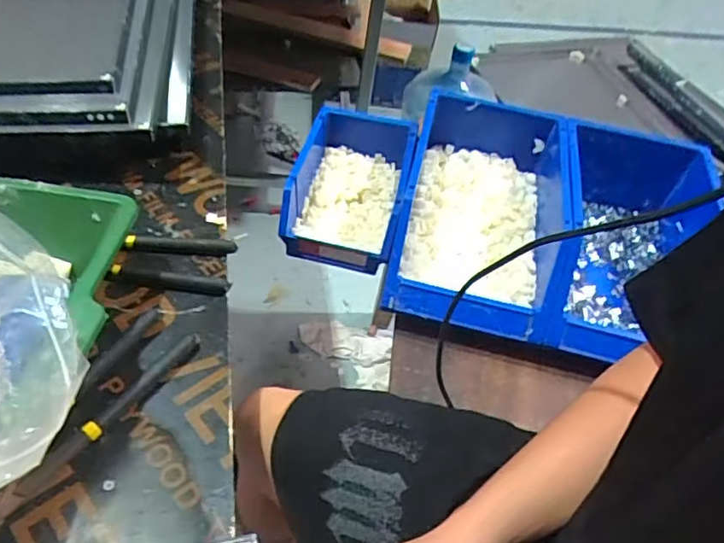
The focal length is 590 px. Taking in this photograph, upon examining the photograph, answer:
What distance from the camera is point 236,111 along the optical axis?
1.88m

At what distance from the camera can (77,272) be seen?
0.58m

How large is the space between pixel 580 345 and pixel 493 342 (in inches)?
4.08

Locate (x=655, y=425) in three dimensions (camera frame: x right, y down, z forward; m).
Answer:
(0.179, 0.094, 0.366)

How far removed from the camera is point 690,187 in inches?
34.06

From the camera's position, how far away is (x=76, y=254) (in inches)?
22.59

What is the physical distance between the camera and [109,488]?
462 mm

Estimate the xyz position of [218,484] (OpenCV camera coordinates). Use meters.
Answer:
(-0.118, 0.174, 0.475)

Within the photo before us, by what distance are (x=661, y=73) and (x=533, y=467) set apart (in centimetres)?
221.7

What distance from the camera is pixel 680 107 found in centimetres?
208.3

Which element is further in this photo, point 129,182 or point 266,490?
point 129,182

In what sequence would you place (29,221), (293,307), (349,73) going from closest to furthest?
(29,221) < (293,307) < (349,73)

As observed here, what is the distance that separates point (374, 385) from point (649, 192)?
0.71 m

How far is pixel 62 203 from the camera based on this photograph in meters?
0.56

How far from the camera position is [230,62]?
1343mm

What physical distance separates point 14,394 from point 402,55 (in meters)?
1.32

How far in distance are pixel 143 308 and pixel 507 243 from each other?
0.49 meters

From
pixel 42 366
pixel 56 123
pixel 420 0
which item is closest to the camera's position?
pixel 42 366

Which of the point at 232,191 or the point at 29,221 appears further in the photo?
the point at 232,191

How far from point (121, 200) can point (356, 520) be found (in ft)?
1.22

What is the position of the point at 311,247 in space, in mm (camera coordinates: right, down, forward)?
(-68, -32, 775)

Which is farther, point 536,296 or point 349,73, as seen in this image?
point 349,73

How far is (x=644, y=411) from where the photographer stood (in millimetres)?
376
